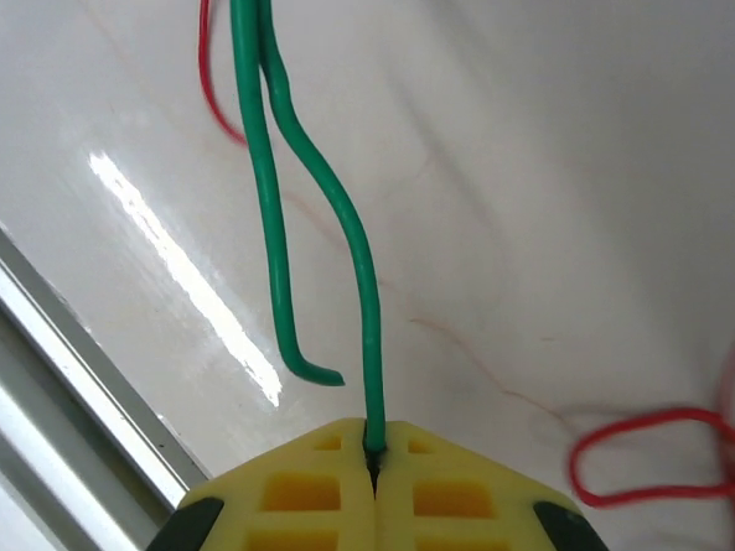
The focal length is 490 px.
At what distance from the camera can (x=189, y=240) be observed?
0.126 meters

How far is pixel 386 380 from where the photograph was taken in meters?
0.129

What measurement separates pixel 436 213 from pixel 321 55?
0.049m

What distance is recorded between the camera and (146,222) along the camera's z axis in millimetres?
126

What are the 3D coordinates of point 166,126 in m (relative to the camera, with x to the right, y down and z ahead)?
(-0.051, -0.038, 0.123)

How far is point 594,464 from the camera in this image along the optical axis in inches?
5.11

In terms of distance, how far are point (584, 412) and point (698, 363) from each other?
32 mm

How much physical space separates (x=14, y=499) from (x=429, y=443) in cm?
12.8

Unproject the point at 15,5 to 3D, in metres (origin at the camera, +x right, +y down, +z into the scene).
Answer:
(-0.088, -0.067, 0.120)

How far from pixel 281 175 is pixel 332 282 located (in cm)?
3.0

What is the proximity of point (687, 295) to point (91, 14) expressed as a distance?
167 millimetres

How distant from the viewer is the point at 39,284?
128 mm

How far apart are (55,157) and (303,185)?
65 millimetres

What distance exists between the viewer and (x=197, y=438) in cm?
13.2

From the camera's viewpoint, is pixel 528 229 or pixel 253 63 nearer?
pixel 253 63

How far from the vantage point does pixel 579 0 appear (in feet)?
0.383

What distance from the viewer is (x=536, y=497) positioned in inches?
2.53

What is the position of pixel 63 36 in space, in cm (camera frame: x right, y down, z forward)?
(-7.6, -6.0, 12.1)

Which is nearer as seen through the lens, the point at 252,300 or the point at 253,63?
the point at 253,63

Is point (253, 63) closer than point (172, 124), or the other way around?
point (253, 63)

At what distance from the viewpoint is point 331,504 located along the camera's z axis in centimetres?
7.3
